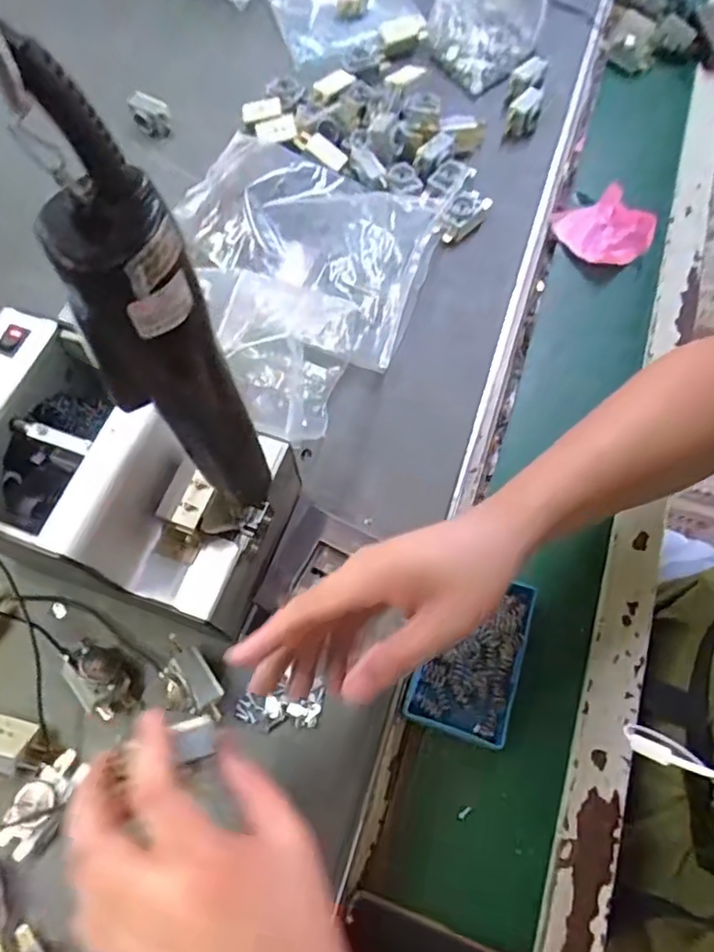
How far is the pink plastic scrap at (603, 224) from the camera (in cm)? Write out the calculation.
Endpoints: (573, 256), (652, 213)
True span ≈ 8.9 cm
Span in pixels = √((652 - 573)² + (256 - 213)²) = 90 px
Focal length ≈ 620 px
Distance from the camera = focal length × true span / span in pixels = 620 × 8.9 / 90 = 61.3 cm
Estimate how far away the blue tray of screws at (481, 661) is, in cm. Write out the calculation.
Endpoints: (517, 584), (481, 746)
True span ≈ 12.0 cm
Span in pixels = √((517 - 481)² + (746 - 584)²) = 166 px
Distance from the camera = focal length × true span / span in pixels = 620 × 12.0 / 166 = 44.8 cm
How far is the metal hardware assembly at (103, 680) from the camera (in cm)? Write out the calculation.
Endpoints: (103, 646), (103, 721)
True span ≈ 5.0 cm
Span in pixels = 721 - 646 = 75 px
Distance from the camera = focal length × true span / span in pixels = 620 × 5.0 / 75 = 41.3 cm
